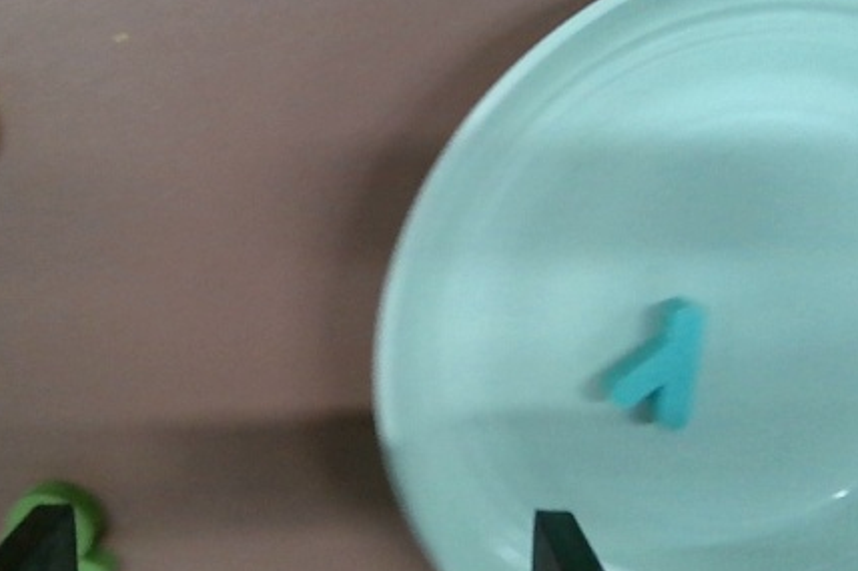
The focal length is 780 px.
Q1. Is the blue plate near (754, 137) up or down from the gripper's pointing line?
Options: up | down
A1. up

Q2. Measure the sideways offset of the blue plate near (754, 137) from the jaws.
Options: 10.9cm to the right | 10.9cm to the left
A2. 10.9cm to the right

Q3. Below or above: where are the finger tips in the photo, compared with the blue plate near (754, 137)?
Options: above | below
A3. below

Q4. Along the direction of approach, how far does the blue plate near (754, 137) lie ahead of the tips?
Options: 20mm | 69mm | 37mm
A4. 37mm

